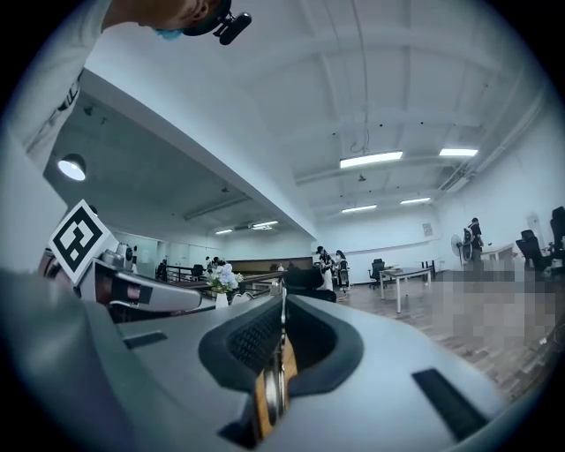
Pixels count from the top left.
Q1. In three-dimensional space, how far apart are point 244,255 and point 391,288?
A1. 5.76m.

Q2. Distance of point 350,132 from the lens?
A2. 2.21m.

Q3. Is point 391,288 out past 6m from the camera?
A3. No.

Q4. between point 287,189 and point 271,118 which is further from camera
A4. Point 287,189.

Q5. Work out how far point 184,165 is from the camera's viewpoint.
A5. 2.47m.

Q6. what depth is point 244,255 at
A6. 5.66m.

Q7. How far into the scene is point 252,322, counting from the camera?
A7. 0.07m.

